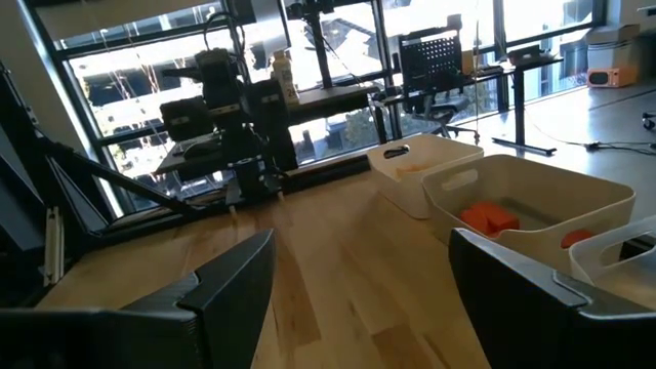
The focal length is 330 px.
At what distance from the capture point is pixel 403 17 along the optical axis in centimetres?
327.6

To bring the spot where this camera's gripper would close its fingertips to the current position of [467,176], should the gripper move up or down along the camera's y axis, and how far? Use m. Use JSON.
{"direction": "up", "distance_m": 0.032}

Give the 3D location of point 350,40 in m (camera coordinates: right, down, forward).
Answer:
(0.158, -1.475, 3.368)

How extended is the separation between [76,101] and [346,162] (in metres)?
3.393

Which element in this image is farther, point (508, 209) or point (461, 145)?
point (461, 145)

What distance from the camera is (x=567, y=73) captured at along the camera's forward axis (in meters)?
4.321

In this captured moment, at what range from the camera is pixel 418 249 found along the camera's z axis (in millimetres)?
451

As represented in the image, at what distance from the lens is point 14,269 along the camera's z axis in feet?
2.199

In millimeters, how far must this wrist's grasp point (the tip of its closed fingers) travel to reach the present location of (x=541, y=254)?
259

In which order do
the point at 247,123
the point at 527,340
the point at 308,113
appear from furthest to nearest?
1. the point at 308,113
2. the point at 247,123
3. the point at 527,340

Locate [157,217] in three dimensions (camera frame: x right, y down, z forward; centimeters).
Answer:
(-39.3, 7.1, 73.5)

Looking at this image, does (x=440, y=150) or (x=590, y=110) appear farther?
(x=590, y=110)

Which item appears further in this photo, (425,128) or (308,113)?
(425,128)

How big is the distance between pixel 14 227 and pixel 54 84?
1628mm

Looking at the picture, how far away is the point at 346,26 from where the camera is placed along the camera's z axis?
3.328m

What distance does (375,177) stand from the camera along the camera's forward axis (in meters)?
0.656

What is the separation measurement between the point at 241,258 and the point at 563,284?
2.83 inches

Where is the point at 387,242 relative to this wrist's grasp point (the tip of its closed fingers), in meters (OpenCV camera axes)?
(0.067, 0.064, 0.375)

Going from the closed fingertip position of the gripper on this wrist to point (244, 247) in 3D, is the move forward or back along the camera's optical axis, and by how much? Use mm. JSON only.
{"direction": "back", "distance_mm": 20}

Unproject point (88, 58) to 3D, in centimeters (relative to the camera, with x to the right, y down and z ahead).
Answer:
(-227.8, -117.6, 304.9)

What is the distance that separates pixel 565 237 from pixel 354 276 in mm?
233

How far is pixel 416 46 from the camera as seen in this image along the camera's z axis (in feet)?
7.415

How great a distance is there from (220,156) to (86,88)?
334.1cm

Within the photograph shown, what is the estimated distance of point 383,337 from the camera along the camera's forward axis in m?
0.322

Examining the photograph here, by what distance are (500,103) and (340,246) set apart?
4.068 metres

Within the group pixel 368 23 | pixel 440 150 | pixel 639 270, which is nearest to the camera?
pixel 639 270

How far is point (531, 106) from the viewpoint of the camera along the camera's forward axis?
4.310 meters
